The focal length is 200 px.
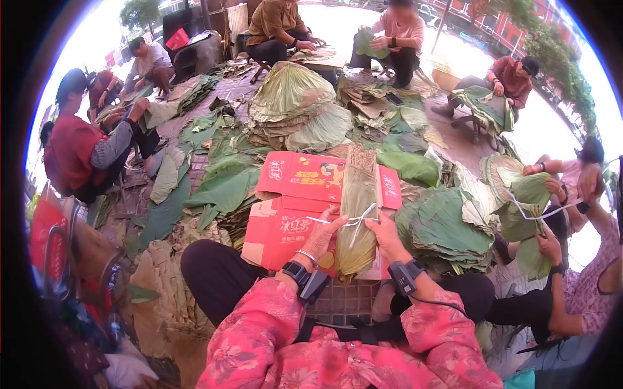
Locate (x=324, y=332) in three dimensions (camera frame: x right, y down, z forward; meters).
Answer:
(-0.011, 0.258, 0.329)

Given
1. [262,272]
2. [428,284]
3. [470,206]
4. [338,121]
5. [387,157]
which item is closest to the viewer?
[428,284]

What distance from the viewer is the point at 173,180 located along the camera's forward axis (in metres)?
0.818

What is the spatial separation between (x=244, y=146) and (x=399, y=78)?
1.140 meters

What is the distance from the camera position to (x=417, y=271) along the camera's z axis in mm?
358

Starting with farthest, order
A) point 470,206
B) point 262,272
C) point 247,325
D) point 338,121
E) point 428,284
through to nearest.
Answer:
point 338,121 → point 470,206 → point 262,272 → point 428,284 → point 247,325

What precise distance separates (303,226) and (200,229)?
0.416 metres

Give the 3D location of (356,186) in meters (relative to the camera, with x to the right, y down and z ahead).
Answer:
(0.066, -0.035, 0.493)

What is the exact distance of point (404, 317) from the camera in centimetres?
33.5

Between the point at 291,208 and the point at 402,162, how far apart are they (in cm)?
54.2

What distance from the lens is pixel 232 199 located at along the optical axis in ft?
2.363

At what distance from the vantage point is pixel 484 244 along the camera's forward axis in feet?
1.632

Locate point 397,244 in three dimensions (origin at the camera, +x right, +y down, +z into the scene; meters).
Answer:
(0.146, 0.096, 0.405)

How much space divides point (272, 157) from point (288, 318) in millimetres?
508

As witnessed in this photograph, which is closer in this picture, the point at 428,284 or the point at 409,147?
the point at 428,284

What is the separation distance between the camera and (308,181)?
0.609m

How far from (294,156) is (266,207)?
0.204 meters

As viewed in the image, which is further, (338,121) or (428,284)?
(338,121)

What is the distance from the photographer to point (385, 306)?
1.925ft

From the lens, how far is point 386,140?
0.995m

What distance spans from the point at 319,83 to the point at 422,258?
36.79 inches

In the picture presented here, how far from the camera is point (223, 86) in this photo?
1.333 meters

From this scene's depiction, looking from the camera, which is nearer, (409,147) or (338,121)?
(409,147)
